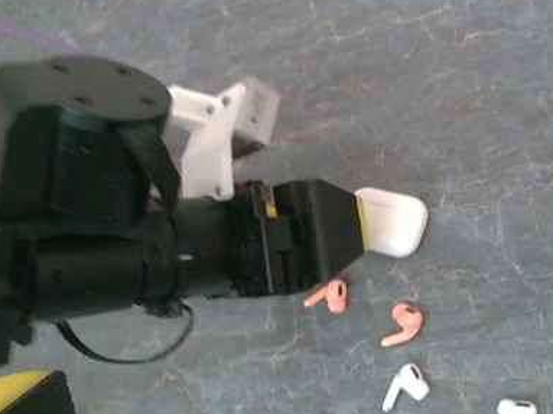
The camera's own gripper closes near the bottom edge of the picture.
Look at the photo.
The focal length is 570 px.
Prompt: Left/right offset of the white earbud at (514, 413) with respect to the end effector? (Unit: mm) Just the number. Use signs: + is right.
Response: 98

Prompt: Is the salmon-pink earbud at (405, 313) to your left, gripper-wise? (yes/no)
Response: No

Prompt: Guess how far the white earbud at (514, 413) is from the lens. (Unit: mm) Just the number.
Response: 325

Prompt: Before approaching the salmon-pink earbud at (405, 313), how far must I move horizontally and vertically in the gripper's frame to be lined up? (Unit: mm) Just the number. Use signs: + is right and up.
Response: (39, -163)

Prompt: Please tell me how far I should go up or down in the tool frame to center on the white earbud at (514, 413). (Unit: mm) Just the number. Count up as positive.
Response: -188

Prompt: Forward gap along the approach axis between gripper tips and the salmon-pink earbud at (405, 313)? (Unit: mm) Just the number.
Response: 226

